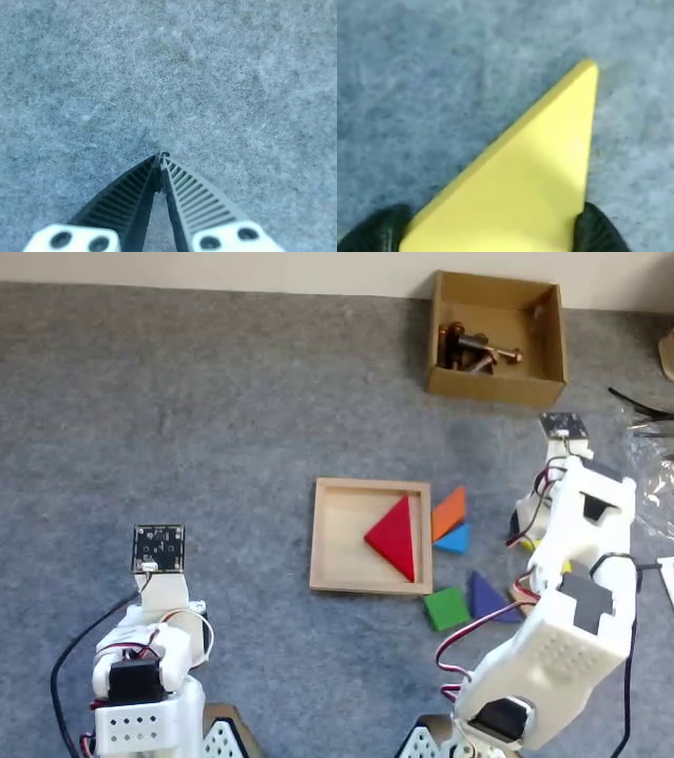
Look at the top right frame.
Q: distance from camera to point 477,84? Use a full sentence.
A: Relative to the camera, point 477,84 sits at a depth of 3.4 inches.
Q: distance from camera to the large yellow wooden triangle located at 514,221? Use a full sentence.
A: Relative to the camera, the large yellow wooden triangle located at 514,221 sits at a depth of 3.8 inches.
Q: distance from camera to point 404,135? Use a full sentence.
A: Relative to the camera, point 404,135 sits at a depth of 3.5 inches.
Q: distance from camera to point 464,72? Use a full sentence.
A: Relative to the camera, point 464,72 sits at a depth of 3.4 inches.
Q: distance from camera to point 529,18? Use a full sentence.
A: Relative to the camera, point 529,18 sits at a depth of 3.2 inches.
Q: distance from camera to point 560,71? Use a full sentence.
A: Relative to the camera, point 560,71 sits at a depth of 3.4 inches.
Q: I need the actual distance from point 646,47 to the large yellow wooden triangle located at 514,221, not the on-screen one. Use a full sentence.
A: The distance separating point 646,47 and the large yellow wooden triangle located at 514,221 is roughly 1.8 inches.
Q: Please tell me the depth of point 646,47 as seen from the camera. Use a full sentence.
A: The estimated depth of point 646,47 from the camera is 3.4 inches.
